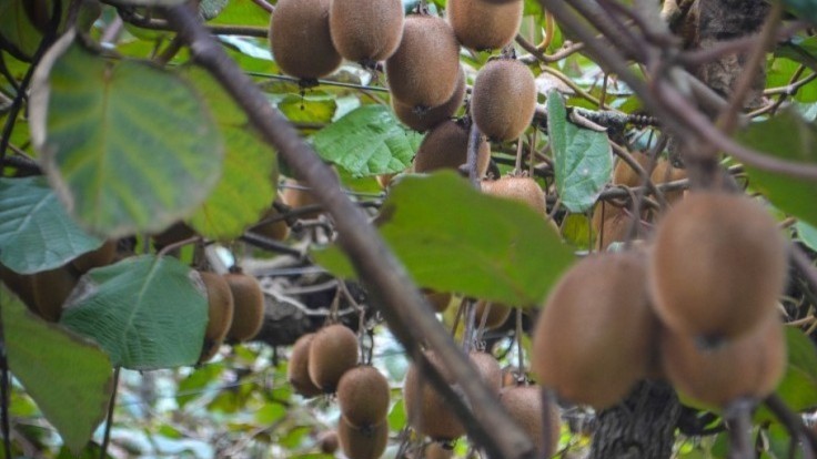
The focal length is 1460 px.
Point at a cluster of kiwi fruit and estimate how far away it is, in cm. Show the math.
Pixel: (672, 310)
Endpoints: (534, 370), (785, 262)
Apparent size = √((785 - 534)² + (370 - 262)²) = 273 px
Real size ≈ 10.8 cm
Depth = focal length · real size / apparent size = 1460 · 10.8 / 273 = 57.8 cm
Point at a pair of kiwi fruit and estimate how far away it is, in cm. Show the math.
Pixel: (231, 309)
Endpoints: (208, 359), (241, 272)
Apparent size = √((241 - 208)² + (359 - 272)²) = 93 px
Real size ≈ 8.3 cm
Depth = focal length · real size / apparent size = 1460 · 8.3 / 93 = 130.3 cm
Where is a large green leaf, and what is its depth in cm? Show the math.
Pixel: (467, 241)
Endpoints: (319, 252), (567, 265)
Apparent size = √((567 - 319)² + (265 - 252)²) = 248 px
Real size ≈ 11.7 cm
Depth = focal length · real size / apparent size = 1460 · 11.7 / 248 = 68.9 cm
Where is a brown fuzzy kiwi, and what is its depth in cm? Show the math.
Pixel: (597, 332)
Endpoints: (576, 401), (619, 253)
Apparent size = √((619 - 576)² + (401 - 253)²) = 154 px
Real size ≈ 6.2 cm
Depth = focal length · real size / apparent size = 1460 · 6.2 / 154 = 58.8 cm
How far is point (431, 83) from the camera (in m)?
1.00
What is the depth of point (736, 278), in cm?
54.4
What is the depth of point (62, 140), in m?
0.63
